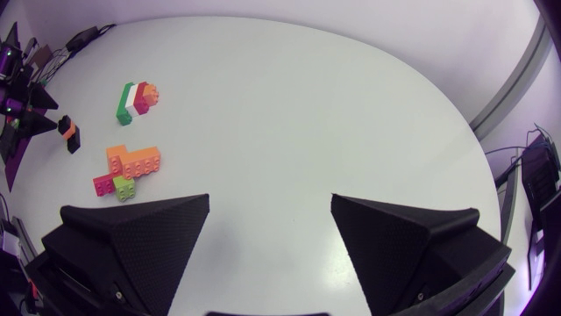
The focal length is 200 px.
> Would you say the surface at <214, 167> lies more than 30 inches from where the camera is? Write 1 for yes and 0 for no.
0
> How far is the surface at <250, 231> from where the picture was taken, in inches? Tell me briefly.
The camera is 9.3 inches from the surface at <250, 231>.
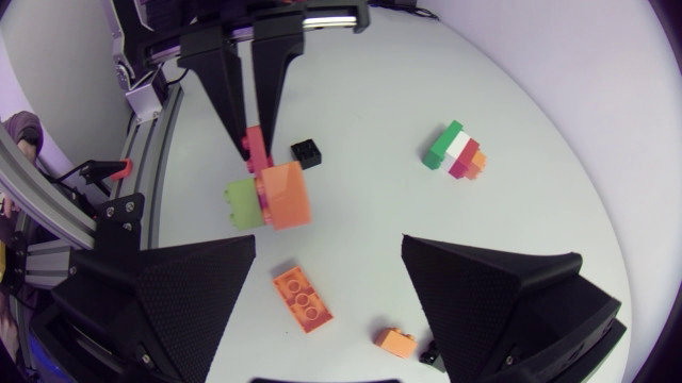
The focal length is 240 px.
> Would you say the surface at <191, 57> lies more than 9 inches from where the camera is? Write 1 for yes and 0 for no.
0
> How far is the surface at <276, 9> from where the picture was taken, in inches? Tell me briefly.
The camera is 4.4 inches from the surface at <276, 9>.
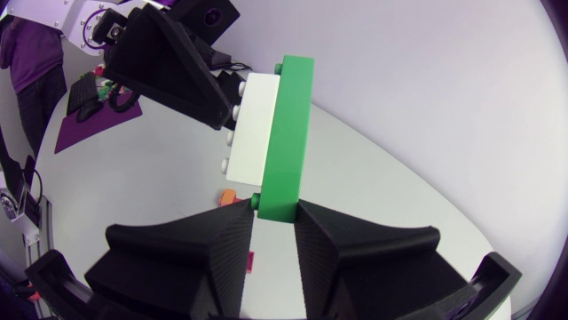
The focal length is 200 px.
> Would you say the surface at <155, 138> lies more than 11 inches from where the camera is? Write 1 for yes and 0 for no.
1
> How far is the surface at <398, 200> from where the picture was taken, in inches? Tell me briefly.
The camera is 16.4 inches from the surface at <398, 200>.
